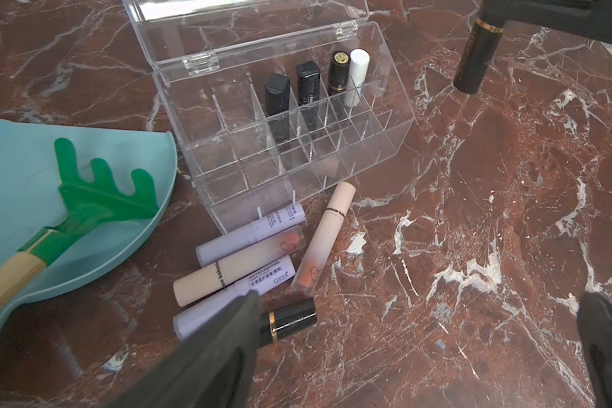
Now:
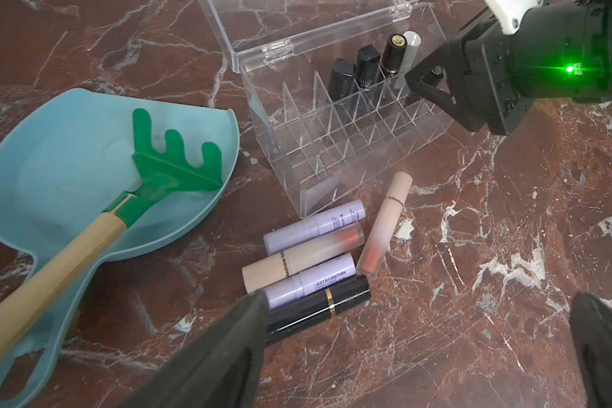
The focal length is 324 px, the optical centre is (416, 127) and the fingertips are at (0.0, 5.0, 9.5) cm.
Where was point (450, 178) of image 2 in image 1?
[405, 188]
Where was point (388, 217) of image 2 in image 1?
[327, 229]
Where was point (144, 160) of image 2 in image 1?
[72, 191]
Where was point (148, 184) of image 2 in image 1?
[75, 217]
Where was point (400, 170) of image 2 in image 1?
[346, 181]
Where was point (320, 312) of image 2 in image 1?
[263, 336]
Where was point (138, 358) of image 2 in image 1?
[62, 403]
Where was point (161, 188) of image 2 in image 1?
[90, 220]
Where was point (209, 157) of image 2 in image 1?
[140, 184]
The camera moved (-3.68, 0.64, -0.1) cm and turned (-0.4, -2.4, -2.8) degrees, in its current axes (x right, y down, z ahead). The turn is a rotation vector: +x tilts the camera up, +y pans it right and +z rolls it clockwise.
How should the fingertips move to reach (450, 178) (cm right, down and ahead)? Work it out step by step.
In image 1: (405, 188)
Lens distortion: small
Corrected for the turn = (405, 188) rotated by (0.4, 2.4, 2.8) degrees = (416, 185)
Parallax in x = 416 - 450 = -34 px
Pixels from centre = 416 - 416 = 0 px
Depth = (focal length * move right - pixels from centre * move ahead) / parallax = (324 * (-3.68) - 0 * (-0.1)) / (-34) = (-1192.32 - 0) / (-34) = -1192.32 / (-34) = 35.1 cm
Right of the camera ≈ 3.7 cm
Down from the camera ≈ 5.2 cm
From the fingertips = (right, down, depth) - fingertips = (3.7, 5.2, 35.1) - (0.0, 5.0, 9.5) = (3.7, 0.2, 25.6) cm
Would the fingertips close on that exact spot? no
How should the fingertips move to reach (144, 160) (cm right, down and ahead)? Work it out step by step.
In image 1: (72, 191)
Lens distortion: small
Corrected for the turn = (72, 191) rotated by (0.4, 2.4, 2.8) degrees = (98, 170)
Parallax in x = 98 - 144 = -46 px
Pixels from centre = 98 - 416 = -318 px
Depth = (focal length * move right - pixels from centre * move ahead) / parallax = (324 * (-3.68) - (-318) * (-0.1)) / (-46) = (-1192.32 - 31.8) / (-46) = -1224.12 / (-46) = 26.6 cm
Right of the camera ≈ -22.4 cm
Down from the camera ≈ 2.5 cm
From the fingertips = (right, down, depth) - fingertips = (-22.4, 2.5, 26.6) - (0.0, 5.0, 9.5) = (-22.4, -2.5, 17.1) cm
Would the fingertips close on that exact spot? no
